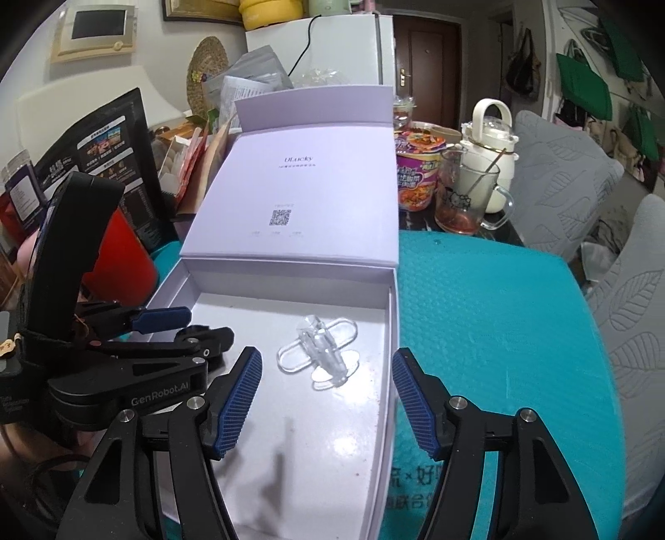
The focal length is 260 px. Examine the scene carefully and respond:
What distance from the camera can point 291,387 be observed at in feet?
0.645

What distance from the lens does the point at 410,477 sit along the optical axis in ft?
0.455

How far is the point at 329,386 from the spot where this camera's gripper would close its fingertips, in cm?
8.1

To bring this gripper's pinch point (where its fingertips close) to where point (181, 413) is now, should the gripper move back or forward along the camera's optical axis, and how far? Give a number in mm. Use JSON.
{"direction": "back", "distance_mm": 64}

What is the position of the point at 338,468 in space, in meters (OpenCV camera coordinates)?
(0.009, 0.133, 0.149)

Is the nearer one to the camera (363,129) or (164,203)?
(363,129)

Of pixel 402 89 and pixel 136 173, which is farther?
pixel 402 89

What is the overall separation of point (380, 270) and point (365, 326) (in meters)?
0.056

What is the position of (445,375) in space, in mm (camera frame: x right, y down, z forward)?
(100, 78, 190)

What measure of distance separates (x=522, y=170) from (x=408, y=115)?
1.197 ft

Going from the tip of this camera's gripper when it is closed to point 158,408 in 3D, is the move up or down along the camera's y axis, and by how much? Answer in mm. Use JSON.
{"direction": "down", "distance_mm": 20}

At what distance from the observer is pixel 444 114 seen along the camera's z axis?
2.749 m

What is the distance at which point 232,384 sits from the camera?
0.277ft

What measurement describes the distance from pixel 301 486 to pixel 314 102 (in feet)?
1.356

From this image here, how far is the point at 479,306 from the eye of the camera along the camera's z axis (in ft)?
0.754

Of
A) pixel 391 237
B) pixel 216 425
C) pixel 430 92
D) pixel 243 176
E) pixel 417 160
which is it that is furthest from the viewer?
pixel 430 92

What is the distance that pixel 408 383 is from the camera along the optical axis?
0.088 metres

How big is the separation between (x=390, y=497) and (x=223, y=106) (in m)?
0.612

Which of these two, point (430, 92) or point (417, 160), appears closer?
point (417, 160)

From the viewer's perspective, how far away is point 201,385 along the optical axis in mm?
113

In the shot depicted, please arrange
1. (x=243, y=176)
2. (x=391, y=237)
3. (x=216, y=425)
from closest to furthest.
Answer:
(x=216, y=425) < (x=391, y=237) < (x=243, y=176)

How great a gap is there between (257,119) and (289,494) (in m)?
0.433

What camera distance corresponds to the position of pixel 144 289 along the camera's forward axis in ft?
0.893

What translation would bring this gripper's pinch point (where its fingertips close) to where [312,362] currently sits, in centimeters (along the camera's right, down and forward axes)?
(-1.3, 3.1, 8.3)

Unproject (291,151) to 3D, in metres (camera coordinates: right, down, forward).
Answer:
(-0.043, -0.162, 0.282)

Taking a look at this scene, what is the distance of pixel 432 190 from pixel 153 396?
0.420m

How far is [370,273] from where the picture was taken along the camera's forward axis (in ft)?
0.702
